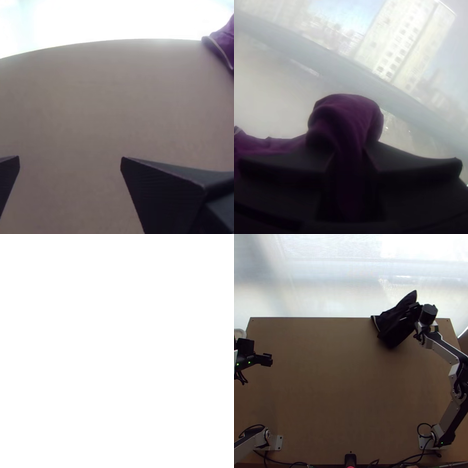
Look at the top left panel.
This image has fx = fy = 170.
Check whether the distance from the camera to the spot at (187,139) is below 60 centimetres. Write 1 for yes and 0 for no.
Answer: 1
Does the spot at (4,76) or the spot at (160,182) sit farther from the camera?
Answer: The spot at (4,76) is the more distant one.
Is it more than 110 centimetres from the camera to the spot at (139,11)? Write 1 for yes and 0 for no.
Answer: 0
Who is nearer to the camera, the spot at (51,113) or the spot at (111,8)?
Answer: I'd say the spot at (51,113).
